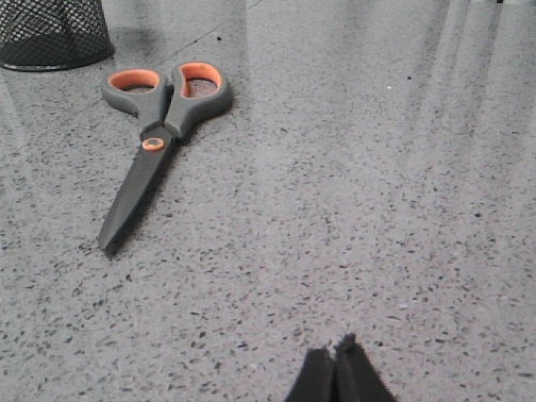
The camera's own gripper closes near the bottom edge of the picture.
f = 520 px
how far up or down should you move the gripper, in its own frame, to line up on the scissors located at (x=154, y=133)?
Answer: The up/down move of the end effector in its own frame that lines it up with the scissors located at (x=154, y=133) is 2.8 centimeters up.
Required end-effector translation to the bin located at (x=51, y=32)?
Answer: To get to the bin located at (x=51, y=32): 19.3 centimeters to the left, 8.0 centimeters up and 29.4 centimeters forward.
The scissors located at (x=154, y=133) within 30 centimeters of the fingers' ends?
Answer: Yes
